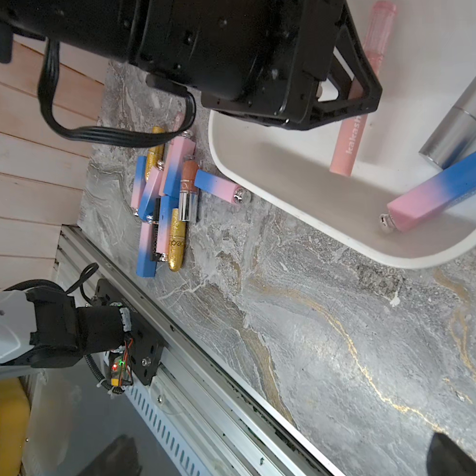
Gripper-to-pink gloss tube near x=381, y=17 alignment offset, please. Roughly is fine.

Right 6 cm and up 13 cm.

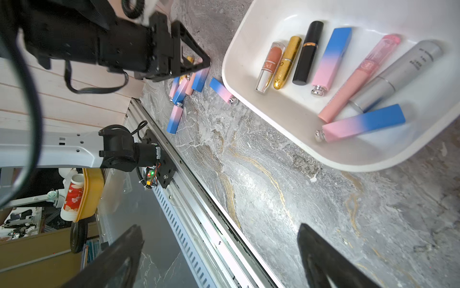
Gripper-to-lipstick near x=315, y=29 alignment offset, please. Roughly is fine.

Right 13 cm and up 12 cm.

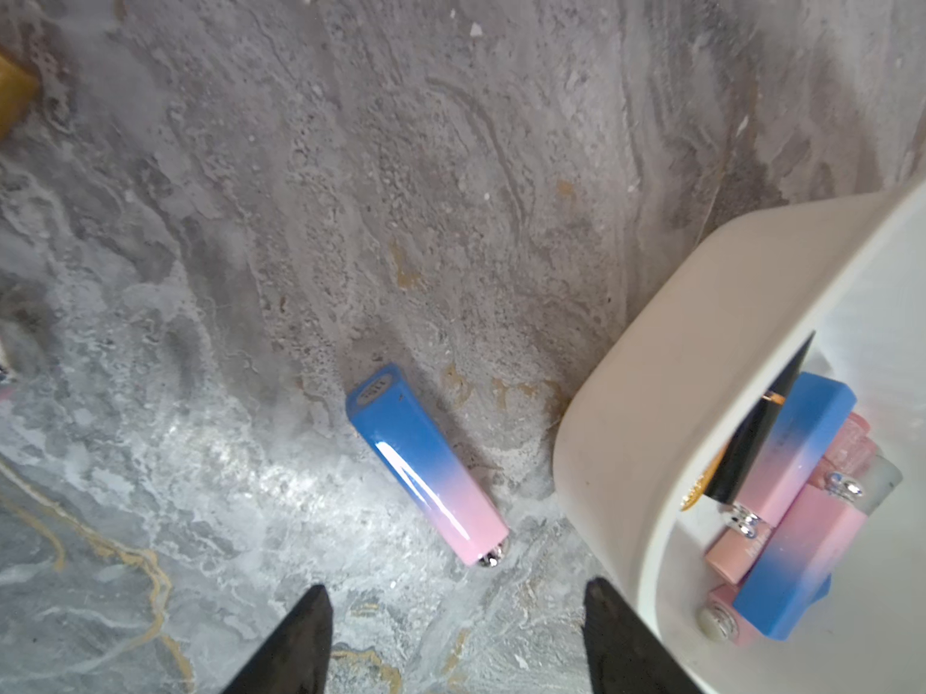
Gripper-to-white rounded plastic storage box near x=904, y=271 alignment offset, please. Roughly is fine.

Right 17 cm and up 5 cm.

